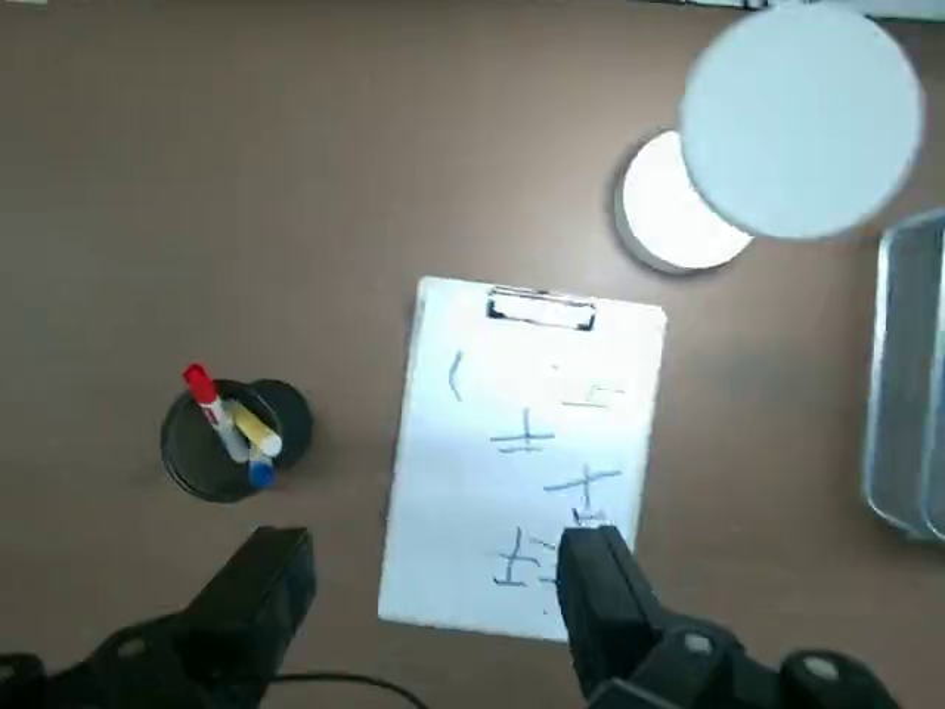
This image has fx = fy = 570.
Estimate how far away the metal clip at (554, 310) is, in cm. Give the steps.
Physical size: about 9.8 cm
Opposite edges: (486, 300), (596, 317)
Size in the image = sqrt((596 - 486)^2 + (317 - 300)^2) = 111 px
Depth = focal length * physical size / size in the image = 570 * 9.8 / 111 = 50.3 cm
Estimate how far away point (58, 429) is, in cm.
50.5
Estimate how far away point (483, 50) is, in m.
0.504
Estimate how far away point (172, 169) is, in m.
0.502
